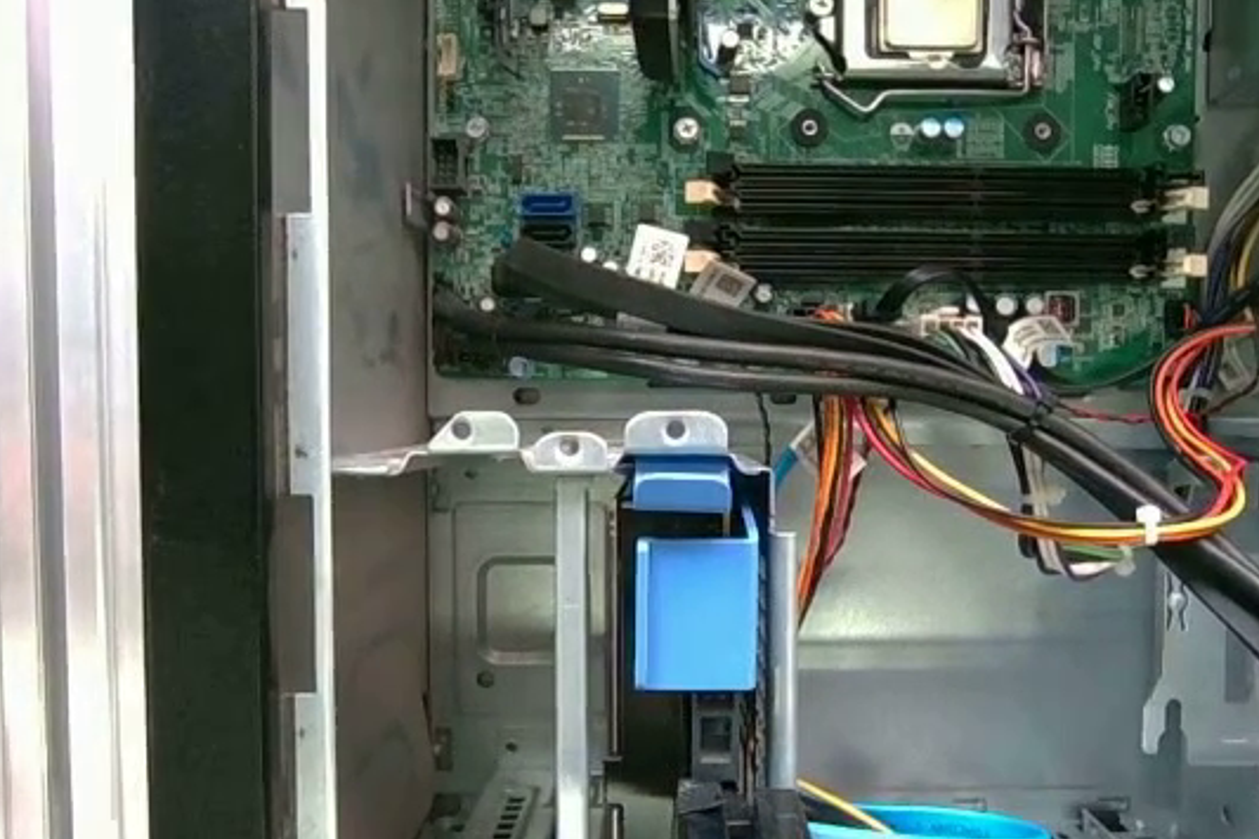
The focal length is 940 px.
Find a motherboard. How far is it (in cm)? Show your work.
Position in the image: (785, 93)
Edge pixels: (433, 127), (1194, 127)
Apparent size = 1194 - 433 = 761 px
Physical size ~ 24.3 cm
Distance = focal length * physical size / apparent size = 940 * 24.3 / 761 = 30.0 cm
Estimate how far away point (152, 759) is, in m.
0.142
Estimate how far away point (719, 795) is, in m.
0.164
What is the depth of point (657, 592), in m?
0.159
